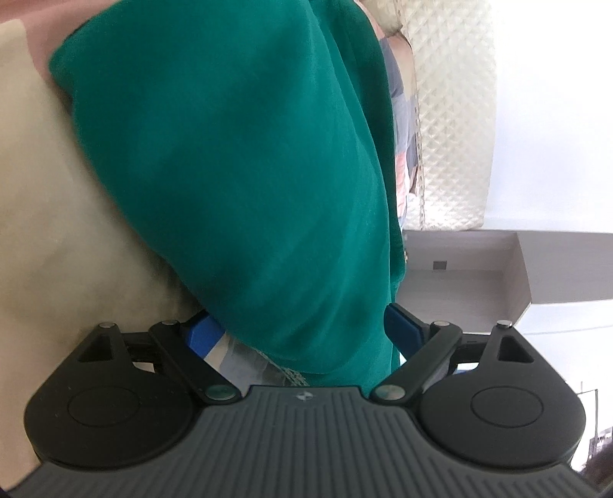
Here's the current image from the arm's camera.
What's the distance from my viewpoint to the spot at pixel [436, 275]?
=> Around 172.4 centimetres
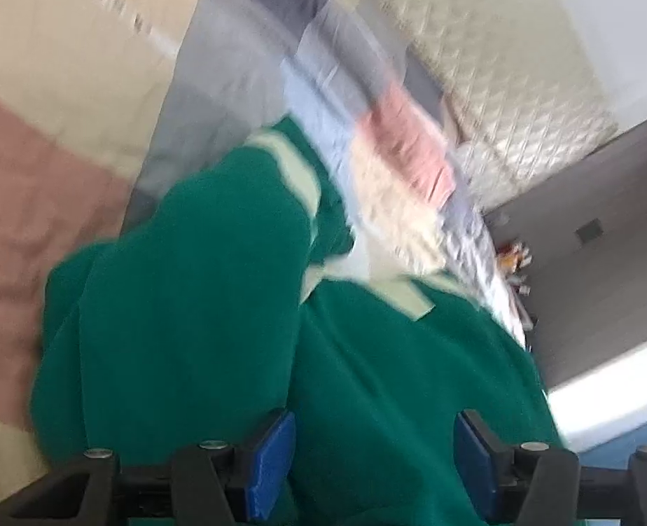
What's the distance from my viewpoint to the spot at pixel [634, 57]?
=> Around 123.5 centimetres
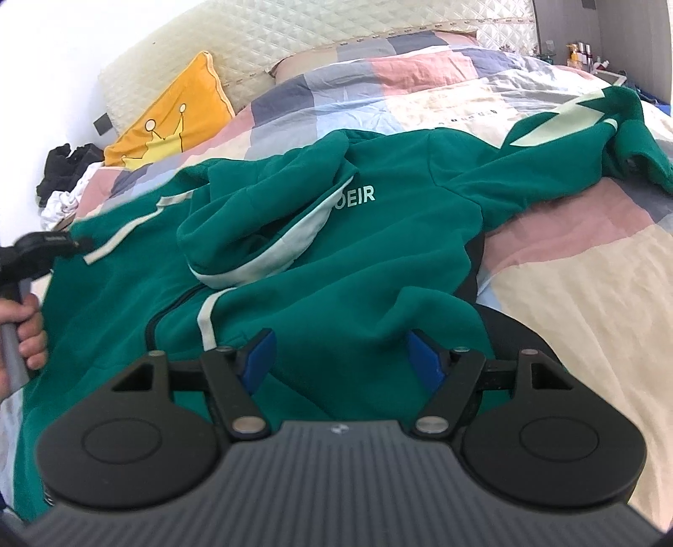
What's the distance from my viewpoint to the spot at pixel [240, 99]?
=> Around 97.5 centimetres
